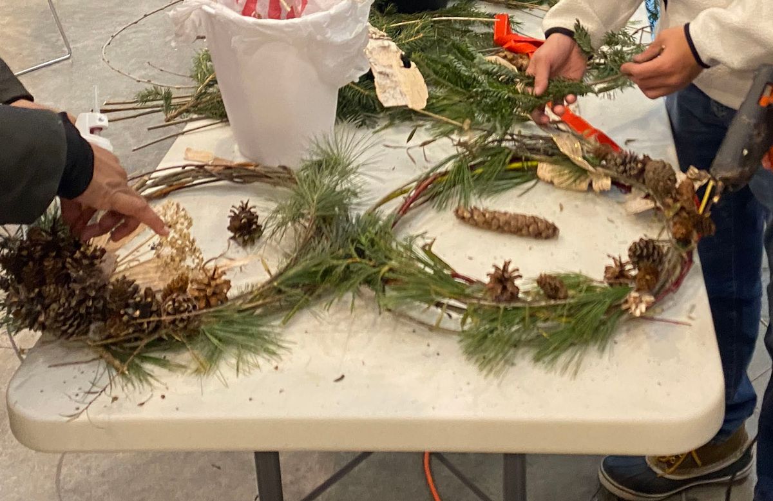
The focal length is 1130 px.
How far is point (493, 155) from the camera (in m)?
1.54
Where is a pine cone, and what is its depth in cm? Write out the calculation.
Position in the image: (507, 223)
Endpoints: (455, 212), (557, 231)
Size in pixels = √((557 - 455)² + (231 - 212)²) = 104 px
True size ≈ 13.2 cm
Depth = focal length × true size / size in pixels = 1130 × 13.2 / 104 = 143.4 cm
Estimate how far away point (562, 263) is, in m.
1.38
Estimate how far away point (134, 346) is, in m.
1.28
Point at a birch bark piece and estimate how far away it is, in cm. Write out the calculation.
Position in the image: (394, 74)
Endpoints: (370, 27), (417, 109)
Size in pixels = √((417 - 370)² + (109 - 27)²) = 95 px
True size ≈ 13.6 cm
Depth = focal length × true size / size in pixels = 1130 × 13.6 / 95 = 161.8 cm
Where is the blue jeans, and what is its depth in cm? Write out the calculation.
Position in the image: (725, 250)
Endpoints: (694, 85), (750, 413)
Size in pixels = √((750 - 694)² + (413 - 85)²) = 333 px
True size ≈ 52.0 cm
Depth = focal length × true size / size in pixels = 1130 × 52.0 / 333 = 176.5 cm
